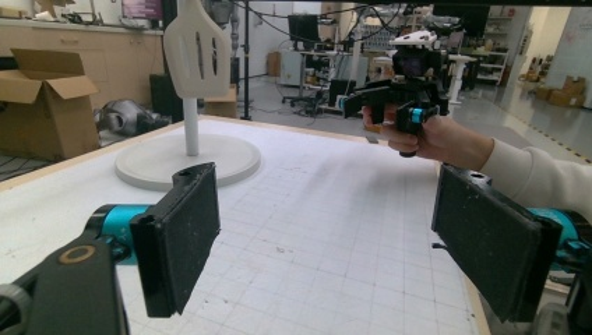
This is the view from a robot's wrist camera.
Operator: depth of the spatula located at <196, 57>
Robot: Depth: 15.9 in.
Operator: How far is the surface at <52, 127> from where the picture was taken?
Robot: Around 72.4 in.
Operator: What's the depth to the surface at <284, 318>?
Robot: Roughly 8.5 in.
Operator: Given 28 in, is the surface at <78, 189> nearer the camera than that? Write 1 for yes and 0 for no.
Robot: 1
